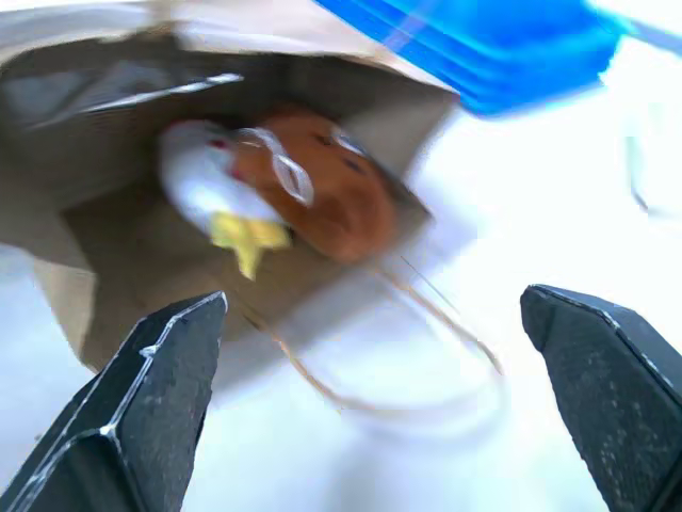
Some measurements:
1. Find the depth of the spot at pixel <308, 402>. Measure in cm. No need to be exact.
Its depth is about 18 cm.
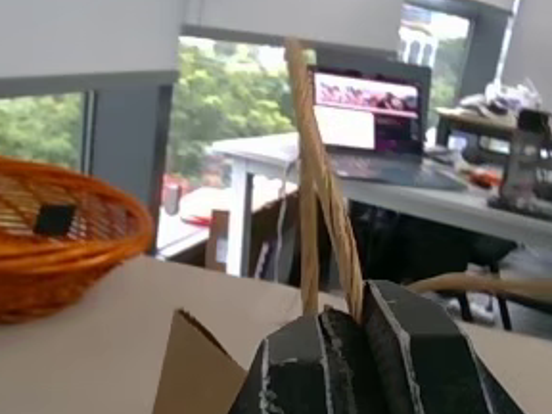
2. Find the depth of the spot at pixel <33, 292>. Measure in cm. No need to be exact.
Its depth is about 52 cm.
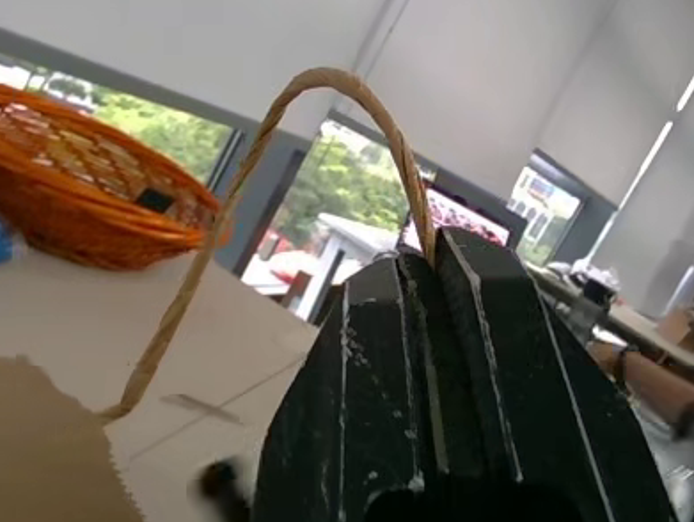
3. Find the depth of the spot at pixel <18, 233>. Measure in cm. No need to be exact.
Its depth is about 50 cm.
